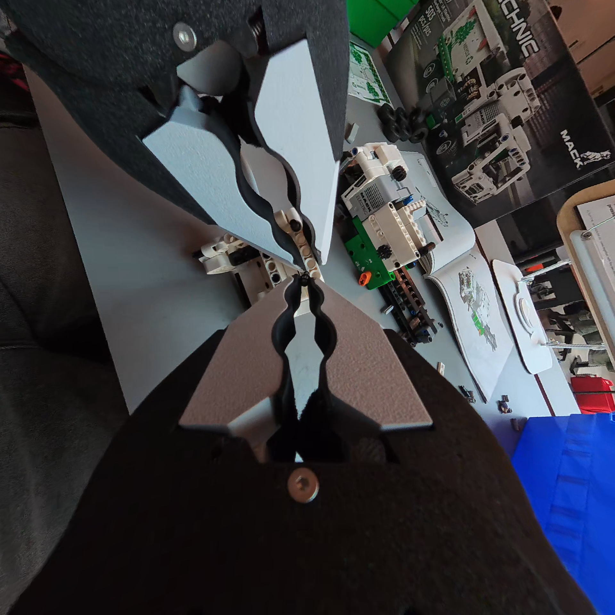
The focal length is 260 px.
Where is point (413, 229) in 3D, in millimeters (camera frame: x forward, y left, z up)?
(240, -99, 73)

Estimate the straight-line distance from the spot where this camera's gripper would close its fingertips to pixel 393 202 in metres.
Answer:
0.146

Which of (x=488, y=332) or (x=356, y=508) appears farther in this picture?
(x=488, y=332)

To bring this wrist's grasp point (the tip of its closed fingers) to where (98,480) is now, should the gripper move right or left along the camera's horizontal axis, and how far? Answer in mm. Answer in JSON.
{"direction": "left", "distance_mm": 43}

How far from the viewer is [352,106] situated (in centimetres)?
36.5

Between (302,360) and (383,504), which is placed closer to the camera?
(383,504)

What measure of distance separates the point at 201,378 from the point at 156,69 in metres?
0.092

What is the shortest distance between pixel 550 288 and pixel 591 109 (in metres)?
3.657

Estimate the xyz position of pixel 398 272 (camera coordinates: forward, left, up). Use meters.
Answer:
(0.279, -0.098, 0.038)

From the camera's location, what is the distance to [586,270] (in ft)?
1.254

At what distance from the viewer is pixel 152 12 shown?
6.7 cm

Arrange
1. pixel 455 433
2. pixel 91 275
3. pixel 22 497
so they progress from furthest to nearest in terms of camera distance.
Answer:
pixel 22 497 → pixel 91 275 → pixel 455 433

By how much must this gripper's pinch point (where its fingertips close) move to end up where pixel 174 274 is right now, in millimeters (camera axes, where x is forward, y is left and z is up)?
(16, 86, 6)

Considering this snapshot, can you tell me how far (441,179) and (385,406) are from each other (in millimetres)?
529

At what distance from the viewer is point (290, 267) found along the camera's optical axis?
0.169 metres

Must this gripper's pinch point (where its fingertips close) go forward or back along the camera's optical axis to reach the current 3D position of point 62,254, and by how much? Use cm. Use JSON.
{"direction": "forward", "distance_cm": 12.9}

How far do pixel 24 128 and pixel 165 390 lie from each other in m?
0.402

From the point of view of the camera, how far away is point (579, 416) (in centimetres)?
35.8

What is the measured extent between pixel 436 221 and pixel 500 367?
24.9cm

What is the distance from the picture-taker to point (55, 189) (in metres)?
0.278

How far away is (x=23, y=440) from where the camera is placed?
207 millimetres

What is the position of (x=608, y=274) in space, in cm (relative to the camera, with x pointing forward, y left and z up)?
(37.6, -43.8, 4.7)

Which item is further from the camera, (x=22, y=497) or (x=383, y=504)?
(x=22, y=497)

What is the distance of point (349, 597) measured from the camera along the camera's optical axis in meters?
0.038

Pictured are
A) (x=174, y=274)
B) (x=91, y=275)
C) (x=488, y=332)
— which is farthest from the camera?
(x=488, y=332)

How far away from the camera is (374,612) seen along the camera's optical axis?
36 millimetres

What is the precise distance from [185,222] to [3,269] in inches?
8.42
